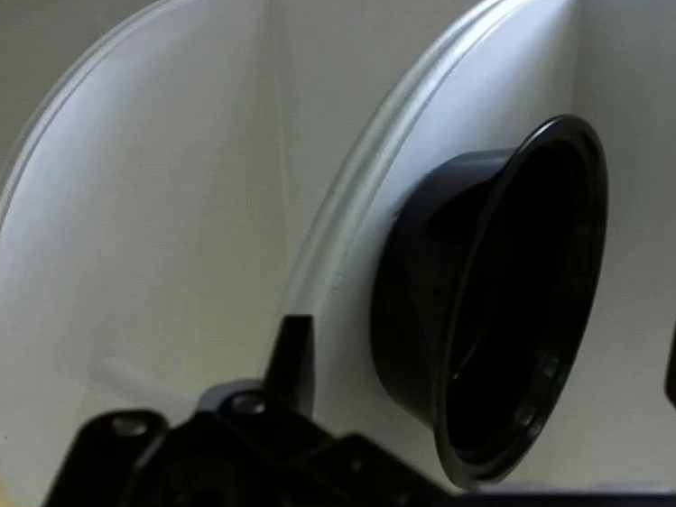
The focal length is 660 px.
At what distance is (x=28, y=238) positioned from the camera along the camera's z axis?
44.2 centimetres

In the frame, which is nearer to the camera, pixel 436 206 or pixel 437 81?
pixel 436 206

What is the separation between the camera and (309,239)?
11.20 inches

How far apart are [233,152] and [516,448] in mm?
342

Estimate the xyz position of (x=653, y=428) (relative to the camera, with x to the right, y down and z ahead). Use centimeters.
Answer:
(21.4, 11.9, 43.9)

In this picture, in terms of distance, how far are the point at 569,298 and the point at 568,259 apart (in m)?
0.02

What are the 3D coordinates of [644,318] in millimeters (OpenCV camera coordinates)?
(201, 43, 425)

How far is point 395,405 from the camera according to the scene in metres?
0.32

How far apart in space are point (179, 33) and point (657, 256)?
1.209ft

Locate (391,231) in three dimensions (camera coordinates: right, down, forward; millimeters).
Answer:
(24, -10, 292)

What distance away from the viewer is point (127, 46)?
0.47m

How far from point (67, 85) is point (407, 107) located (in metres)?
0.26

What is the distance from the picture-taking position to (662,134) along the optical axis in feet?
1.27

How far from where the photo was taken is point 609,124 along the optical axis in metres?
0.41

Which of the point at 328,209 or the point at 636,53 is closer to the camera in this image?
the point at 328,209

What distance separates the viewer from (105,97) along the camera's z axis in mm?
462

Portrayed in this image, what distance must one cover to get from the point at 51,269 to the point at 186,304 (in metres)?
0.13

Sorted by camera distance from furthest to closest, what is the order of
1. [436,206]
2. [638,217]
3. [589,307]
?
[638,217] > [589,307] > [436,206]

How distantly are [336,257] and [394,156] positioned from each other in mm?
52

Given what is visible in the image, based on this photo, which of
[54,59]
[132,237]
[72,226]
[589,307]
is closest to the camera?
[589,307]

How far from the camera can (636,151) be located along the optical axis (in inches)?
15.76

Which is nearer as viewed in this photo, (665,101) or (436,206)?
(436,206)

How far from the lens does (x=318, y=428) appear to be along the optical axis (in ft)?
0.35
